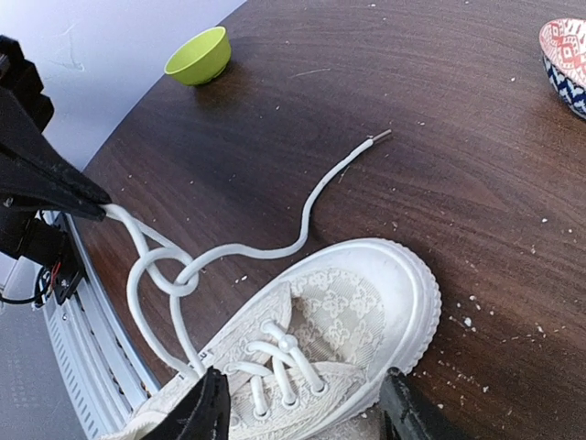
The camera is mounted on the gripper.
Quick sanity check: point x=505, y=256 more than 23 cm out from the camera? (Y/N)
N.

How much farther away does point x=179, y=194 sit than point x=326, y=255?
Roughly 15.6 cm.

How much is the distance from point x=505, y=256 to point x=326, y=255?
Roughly 12.2 cm.

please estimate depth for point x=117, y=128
Roughly 51.2 cm.

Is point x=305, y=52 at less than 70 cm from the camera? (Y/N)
Y.

